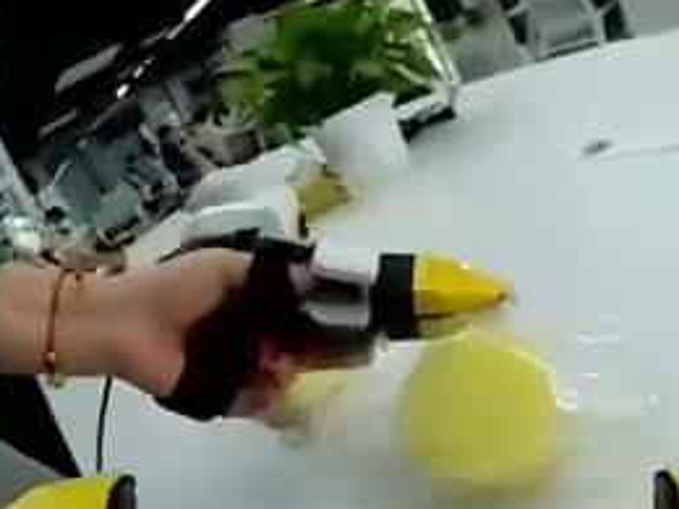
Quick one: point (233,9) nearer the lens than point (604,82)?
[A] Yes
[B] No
B
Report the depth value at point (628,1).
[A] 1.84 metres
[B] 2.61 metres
B
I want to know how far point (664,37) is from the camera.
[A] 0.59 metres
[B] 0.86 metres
B
